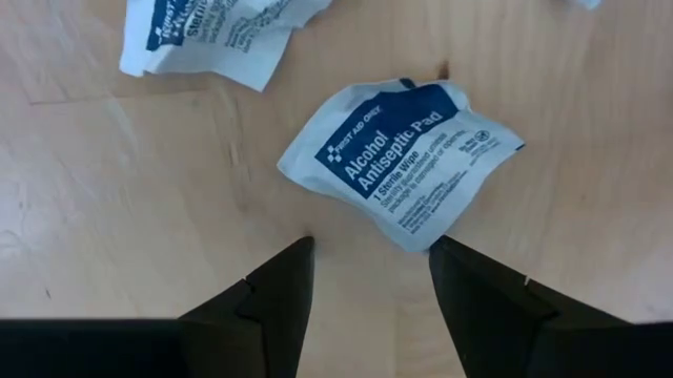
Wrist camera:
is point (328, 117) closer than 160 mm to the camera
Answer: Yep.
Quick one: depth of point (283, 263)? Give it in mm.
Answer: Roughly 82 mm.
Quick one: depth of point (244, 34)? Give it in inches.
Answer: 3.0 in from the camera.
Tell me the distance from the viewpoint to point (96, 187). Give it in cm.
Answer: The depth is 9.7 cm.
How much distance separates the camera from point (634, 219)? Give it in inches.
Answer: About 4.1 in.
